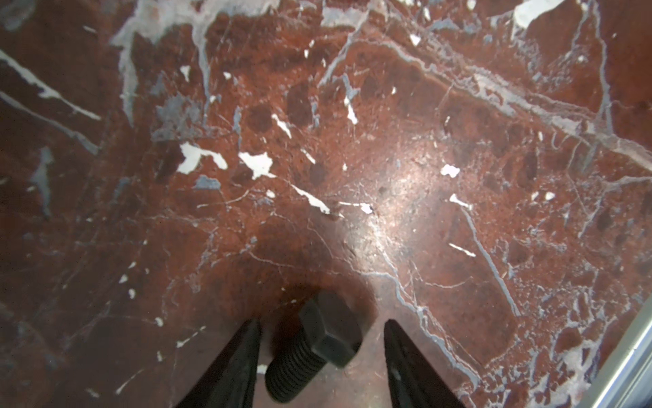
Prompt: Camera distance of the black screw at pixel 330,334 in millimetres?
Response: 77

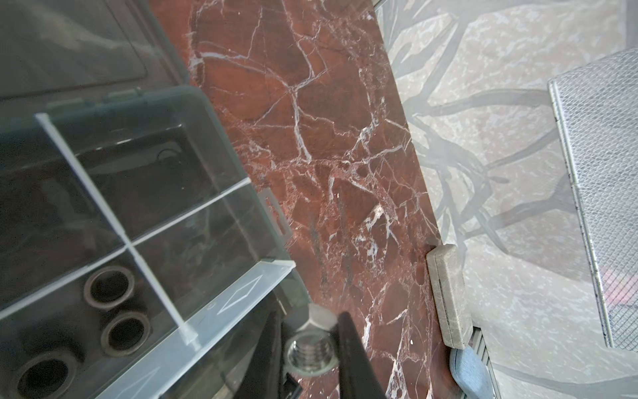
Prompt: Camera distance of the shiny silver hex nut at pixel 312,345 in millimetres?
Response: 74

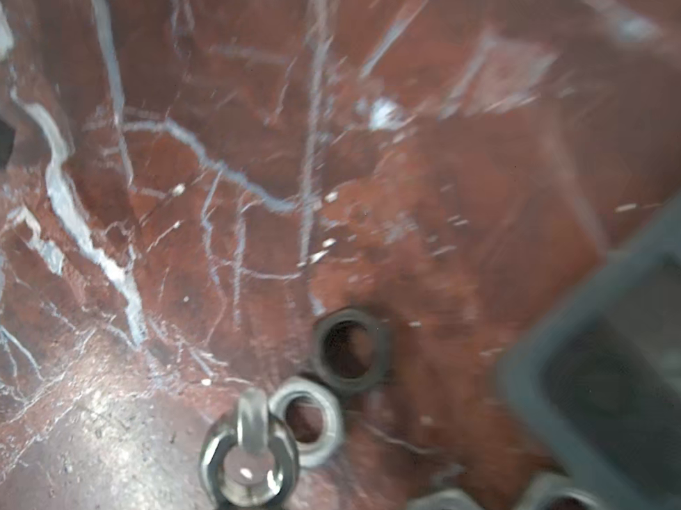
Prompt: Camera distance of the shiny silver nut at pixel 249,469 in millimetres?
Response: 97

